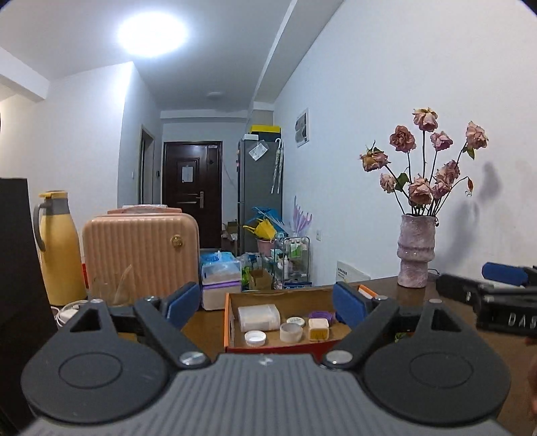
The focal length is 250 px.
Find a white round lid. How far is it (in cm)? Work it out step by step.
Location: (255, 337)
Edge pixels: (244, 338), (266, 338)
Apparent span = 266 − 244 = 22 px
True span ≈ 4.1 cm
Depth = focal length × true span / apparent span = 250 × 4.1 / 22 = 46.6 cm
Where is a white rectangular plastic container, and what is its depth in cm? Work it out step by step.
Location: (258, 317)
Edge pixels: (238, 320), (280, 316)
Apparent span = √((280 − 238)² + (320 − 316)²) = 42 px
True span ≈ 8.6 cm
Depth = focal length × true span / apparent span = 250 × 8.6 / 42 = 51.2 cm
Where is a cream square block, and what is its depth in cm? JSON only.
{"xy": [318, 329], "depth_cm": 44.7}
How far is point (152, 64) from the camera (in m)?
2.399
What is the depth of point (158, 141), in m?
4.062
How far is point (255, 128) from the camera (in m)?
3.239
